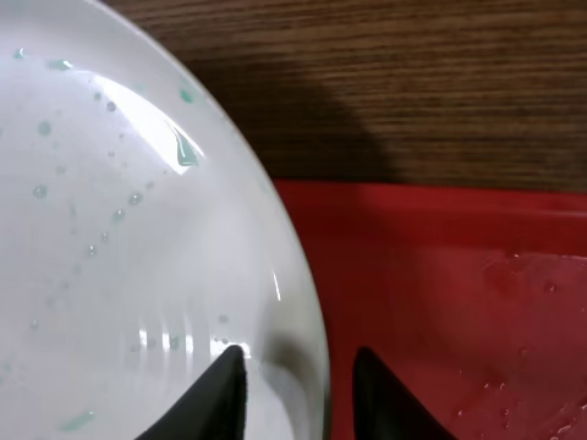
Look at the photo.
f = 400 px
depth at pixel (9, 42): 107 mm
measured depth of pixel (202, 385): 71 mm
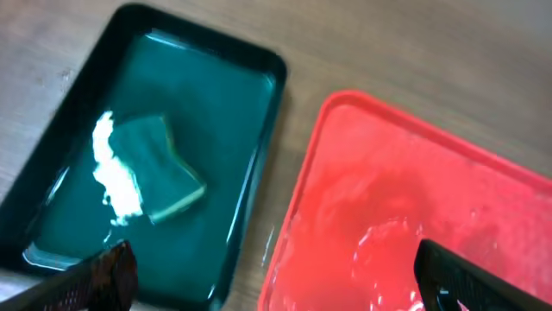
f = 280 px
depth at pixel (511, 88): 440 mm
measured depth of pixel (490, 77): 436 mm
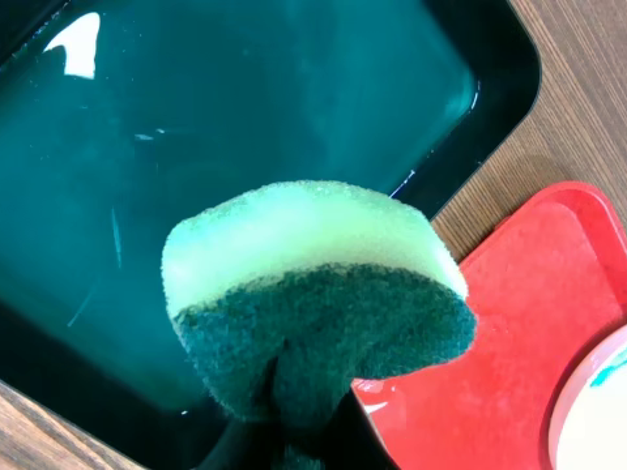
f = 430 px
depth at pixel (17, 423): 203 mm
measured depth of pixel (156, 206): 203 mm
